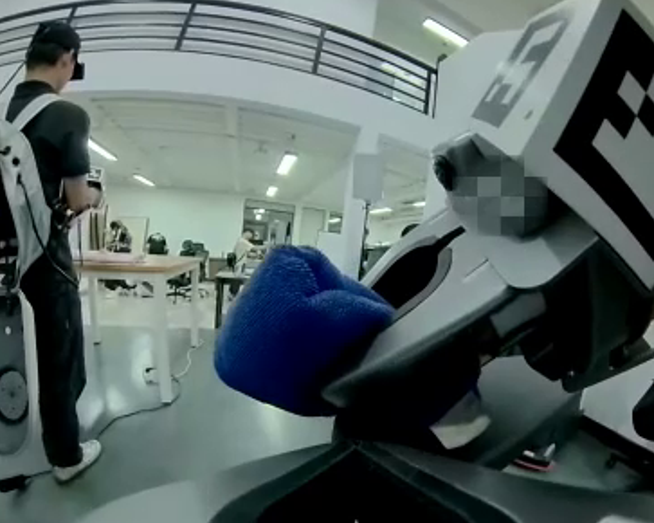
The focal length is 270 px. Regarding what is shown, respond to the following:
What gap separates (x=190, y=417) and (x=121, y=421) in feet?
1.20

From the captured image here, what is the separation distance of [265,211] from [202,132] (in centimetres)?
285.2

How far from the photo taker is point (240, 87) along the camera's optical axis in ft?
8.68

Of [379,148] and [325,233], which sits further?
[325,233]

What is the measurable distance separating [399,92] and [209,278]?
16.824 ft

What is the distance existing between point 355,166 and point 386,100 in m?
1.43

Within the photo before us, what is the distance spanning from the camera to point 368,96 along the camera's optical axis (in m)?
3.03

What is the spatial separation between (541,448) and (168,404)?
199.4cm

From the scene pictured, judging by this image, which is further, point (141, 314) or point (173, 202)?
point (173, 202)

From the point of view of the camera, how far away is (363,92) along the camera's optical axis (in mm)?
3013

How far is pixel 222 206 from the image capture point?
6.09 m

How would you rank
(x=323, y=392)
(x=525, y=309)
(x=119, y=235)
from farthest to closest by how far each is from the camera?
(x=119, y=235) → (x=323, y=392) → (x=525, y=309)

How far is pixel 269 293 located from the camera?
12.2 cm

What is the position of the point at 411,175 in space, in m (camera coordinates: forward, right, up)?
(4.495, 1.403, 1.486)

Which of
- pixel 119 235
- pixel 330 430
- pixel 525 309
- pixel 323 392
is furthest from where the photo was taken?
pixel 119 235

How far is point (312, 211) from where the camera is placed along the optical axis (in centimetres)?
680.3

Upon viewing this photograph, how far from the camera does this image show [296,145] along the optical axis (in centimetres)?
393.5

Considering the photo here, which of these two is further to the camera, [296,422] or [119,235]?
[119,235]

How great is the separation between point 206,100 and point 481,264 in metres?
3.39

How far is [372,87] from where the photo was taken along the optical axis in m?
3.23

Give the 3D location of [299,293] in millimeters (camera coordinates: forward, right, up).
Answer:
(120, -12, -14)

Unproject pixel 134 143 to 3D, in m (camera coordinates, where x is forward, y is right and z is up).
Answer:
(3.954, -3.113, 2.002)

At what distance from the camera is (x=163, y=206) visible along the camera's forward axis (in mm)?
5678
